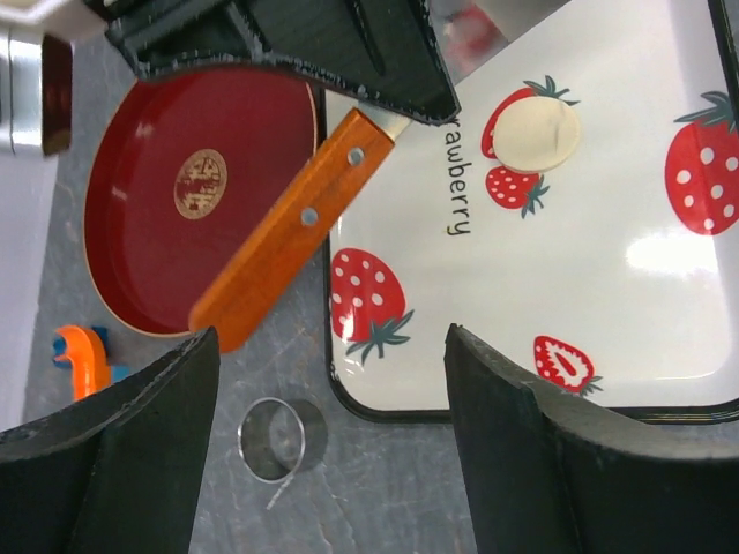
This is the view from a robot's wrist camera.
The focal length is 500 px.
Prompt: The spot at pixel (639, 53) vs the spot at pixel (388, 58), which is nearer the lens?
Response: the spot at pixel (388, 58)

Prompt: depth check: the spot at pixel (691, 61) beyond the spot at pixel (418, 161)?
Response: no

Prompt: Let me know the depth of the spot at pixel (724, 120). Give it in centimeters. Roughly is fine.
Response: 28 centimetres

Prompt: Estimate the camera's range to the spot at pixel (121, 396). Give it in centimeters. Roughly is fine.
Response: 9 centimetres

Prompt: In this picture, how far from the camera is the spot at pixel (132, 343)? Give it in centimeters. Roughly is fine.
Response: 49 centimetres

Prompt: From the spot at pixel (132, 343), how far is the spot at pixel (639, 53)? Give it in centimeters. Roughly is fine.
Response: 48 centimetres

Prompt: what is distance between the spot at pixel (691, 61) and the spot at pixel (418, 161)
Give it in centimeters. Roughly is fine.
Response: 17 centimetres

